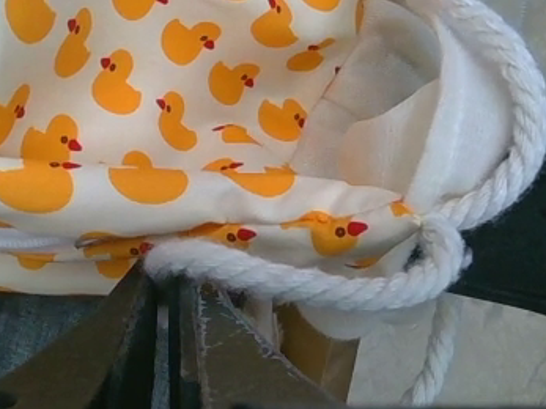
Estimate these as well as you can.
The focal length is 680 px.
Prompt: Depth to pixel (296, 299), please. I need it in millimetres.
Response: 117 mm

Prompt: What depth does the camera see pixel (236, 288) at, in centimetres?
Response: 12.1 cm

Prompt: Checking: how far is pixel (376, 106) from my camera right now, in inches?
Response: 7.4 in

